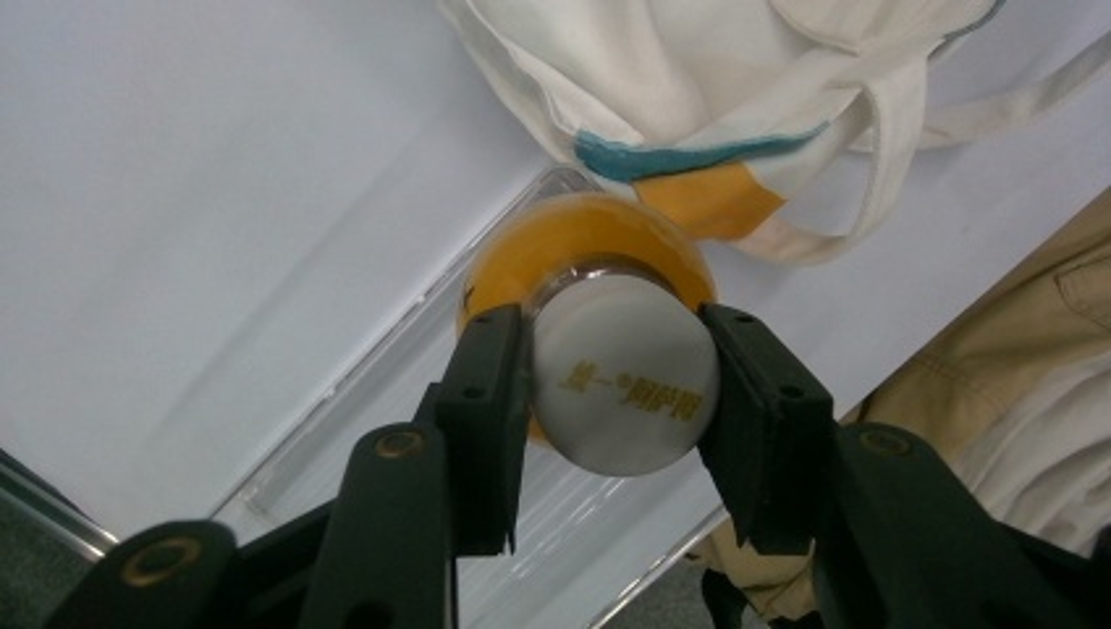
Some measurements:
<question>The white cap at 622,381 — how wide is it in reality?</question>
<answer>Approximately 29 mm</answer>
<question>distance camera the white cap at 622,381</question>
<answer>Approximately 88 mm</answer>
